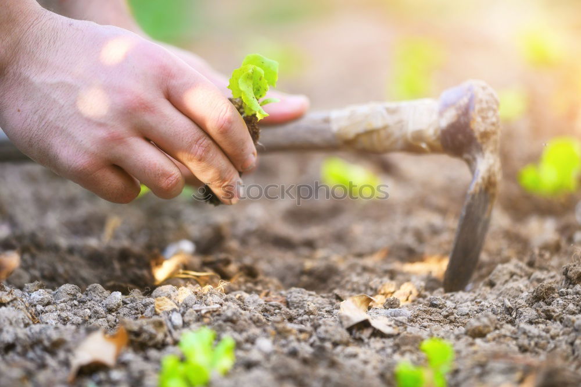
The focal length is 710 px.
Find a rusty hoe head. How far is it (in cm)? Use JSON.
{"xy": [484, 164], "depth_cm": 53.6}
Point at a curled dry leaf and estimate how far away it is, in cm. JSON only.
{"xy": [98, 350], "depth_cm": 40.6}
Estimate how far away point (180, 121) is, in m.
0.474
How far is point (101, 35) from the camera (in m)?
0.475
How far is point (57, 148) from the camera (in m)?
0.473
